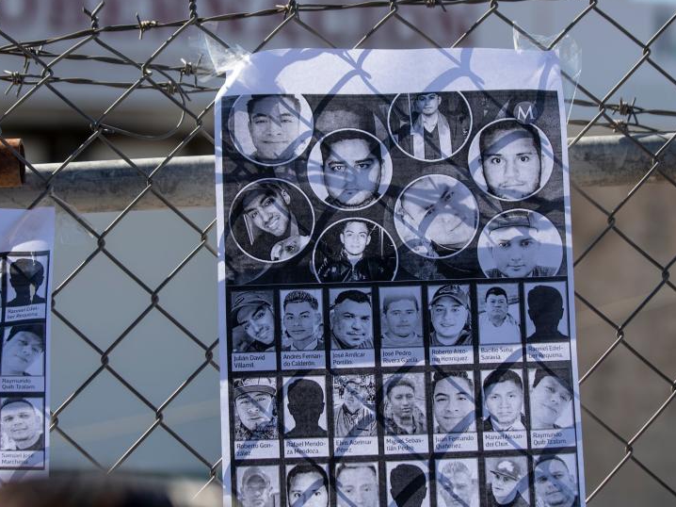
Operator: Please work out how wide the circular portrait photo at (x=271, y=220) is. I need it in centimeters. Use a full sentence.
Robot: Width-wise, the circular portrait photo at (x=271, y=220) comes in at 6.8 centimeters.
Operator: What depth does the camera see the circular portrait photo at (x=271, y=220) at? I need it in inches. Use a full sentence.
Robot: From the viewpoint of this photo, the circular portrait photo at (x=271, y=220) is 42.5 inches away.
